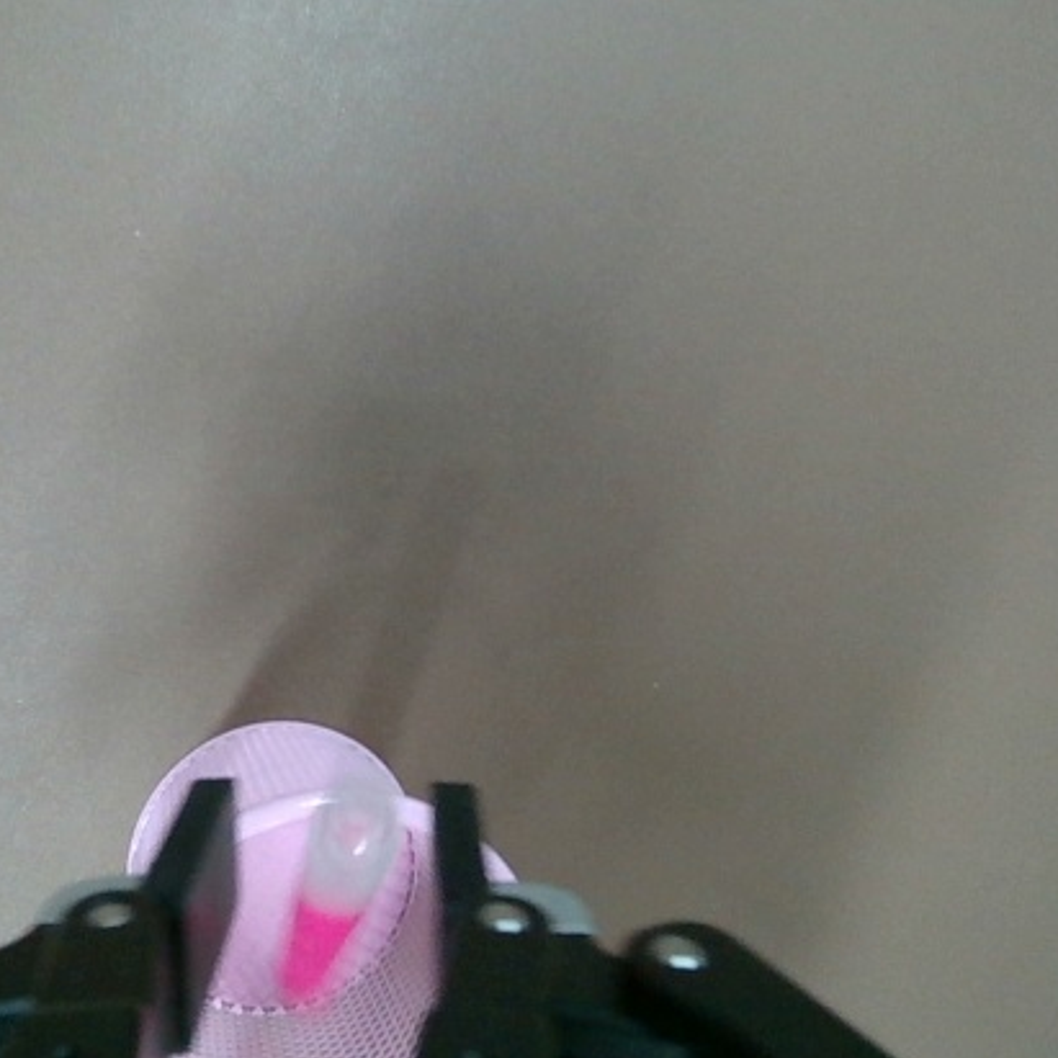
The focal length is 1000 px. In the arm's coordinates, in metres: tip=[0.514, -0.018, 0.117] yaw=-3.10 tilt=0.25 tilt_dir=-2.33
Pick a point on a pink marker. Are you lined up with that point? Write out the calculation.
Pink marker: pixel (353, 840)
Where the gripper would land: (314, 839)
Offset right in the image ≈ 0.008 m
Offset up in the image ≈ -0.001 m
Image right, in the arm's axes = (cos(yaw), sin(yaw)) = (cos(-3.10), sin(-3.10)) = (-0.999, -0.042)
Image up, in the arm's axes = (-sin(yaw), cos(yaw)) = (0.042, -0.999)
Move = offset right × image right + offset up × image up = 0.008 × (-0.999, -0.042) + (-0.001) × (0.042, -0.999) = (-0.008, 0.001) m
New position = tip + move = (0.514, -0.018) + (-0.008, 0.001) = (0.506, -0.017) m
Length of the move = √((-0.008)² + 0.001²) = 0.008 m
Lined up (within 0.02 m)? 0.008 < 0.02, so yes
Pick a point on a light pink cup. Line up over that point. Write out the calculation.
Light pink cup: pixel (338, 1051)
Where the gripper would land: (314, 839)
Offset right in the image ≈ 0.005 m
Offset up in the image ≈ -0.044 m
Image right, in the arm's axes = (cos(yaw), sin(yaw)) = (cos(-3.10), sin(-3.10)) = (-0.999, -0.042)
Image up, in the arm's axes = (-sin(yaw), cos(yaw)) = (0.042, -0.999)
Move = offset right × image right + offset up × image up = 0.005 × (-0.999, -0.042) + (-0.044) × (0.042, -0.999) = (-0.007, 0.044) m
New position = tip + move = (0.514, -0.018) + (-0.007, 0.044) = (0.507, 0.026) m
Length of the move = √((-0.007)² + 0.044²) = 0.045 m
Lined up to begin with (within 0.02 m)? 0.045 ≥ 0.02, so no
